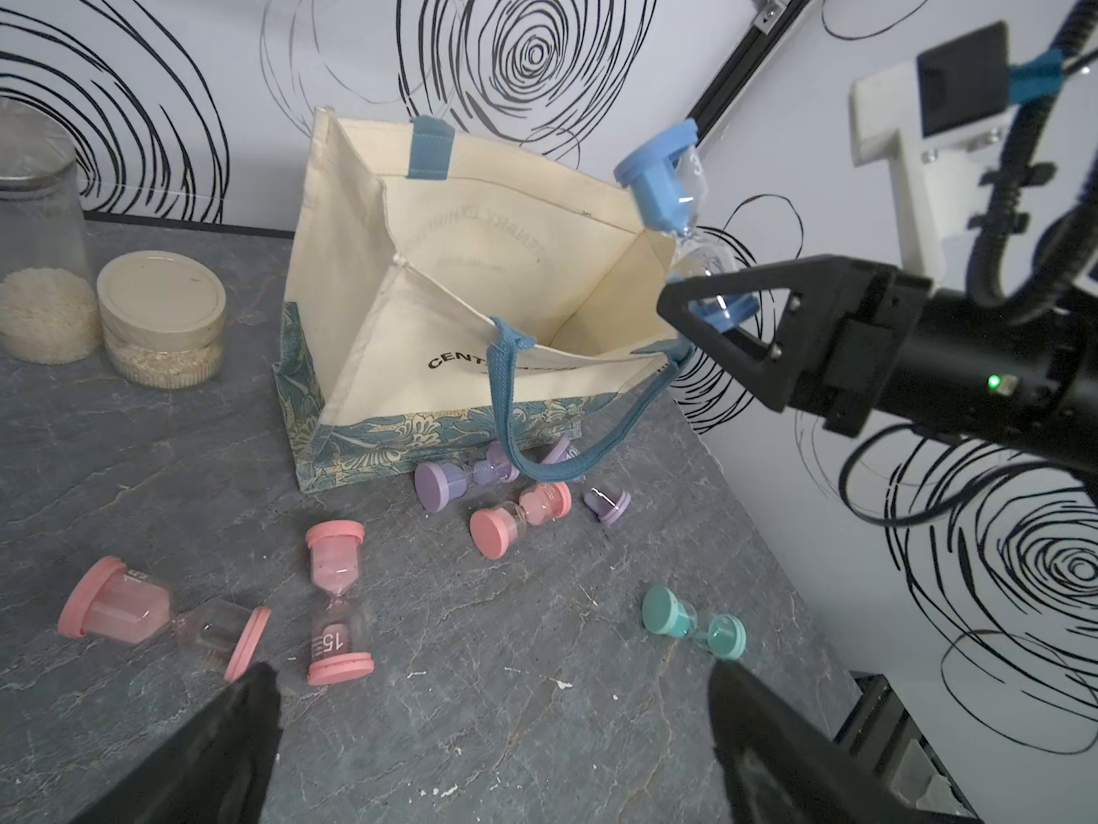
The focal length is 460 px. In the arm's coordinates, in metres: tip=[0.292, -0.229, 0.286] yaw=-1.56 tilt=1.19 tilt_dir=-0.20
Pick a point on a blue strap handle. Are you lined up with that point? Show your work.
Blue strap handle: at (503, 353)
Where the gripper would land if it went straight down: (284, 764)
Error right in the image ≈ 0.045 m
Error up in the image ≈ 0.176 m
Image right, in the arm's axes = (cos(yaw), sin(yaw)) = (cos(-1.56), sin(-1.56)) = (0.011, -1.000)
Image up, in the arm's axes = (-sin(yaw), cos(yaw)) = (1.000, 0.011)
Move = error right × image right + error up × image up = 0.045 × (0.011, -1.000) + 0.176 × (1.000, 0.011) = (0.176, -0.043) m
New position = tip + move = (0.292, -0.229) + (0.176, -0.043) = (0.468, -0.272) m
Length of the move = √(0.176² + (-0.043)²) = 0.181 m
Lined up (within 0.02 m)? 0.181 ≥ 0.02, so no
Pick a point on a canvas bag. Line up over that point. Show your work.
Canvas bag: at (452, 230)
Where the gripper would land if it went straight down: (284, 764)
Error right in the image ≈ 0.025 m
Error up in the image ≈ 0.353 m
Image right, in the arm's axes = (cos(yaw), sin(yaw)) = (cos(-1.56), sin(-1.56)) = (0.011, -1.000)
Image up, in the arm's axes = (-sin(yaw), cos(yaw)) = (1.000, 0.011)
Move = error right × image right + error up × image up = 0.025 × (0.011, -1.000) + 0.353 × (1.000, 0.011) = (0.353, -0.021) m
New position = tip + move = (0.292, -0.229) + (0.353, -0.021) = (0.645, -0.250) m
Length of the move = √(0.353² + (-0.021)²) = 0.354 m
Lined up already (within 0.02 m)? 0.354 ≥ 0.02, so no
